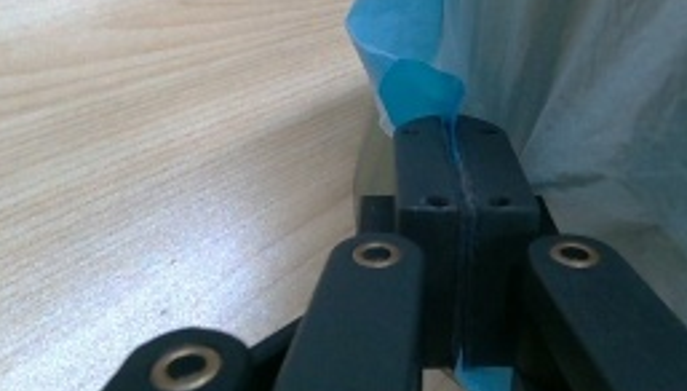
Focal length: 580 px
What's the range from the camera to the surface at [263, 38]? Give it in inches. Answer in a sentence. It's about 9.4 inches away.
i need the depth for the surface at [351, 333]
Give it in inches. Tell me briefly. About 2.5 inches.
Which object lies further away from the lens, the surface at [316, 354] or the surface at [68, 49]? Tell me briefly. Farther: the surface at [68, 49]
From the camera's point of view, is the surface at [557, 311] or the surface at [145, 242] farther away? Answer in a sentence. That's the surface at [145, 242].
What depth would a depth sensor at the camera report for the surface at [592, 346]? Give it in inches. Tell me briefly. Around 2.4 inches.
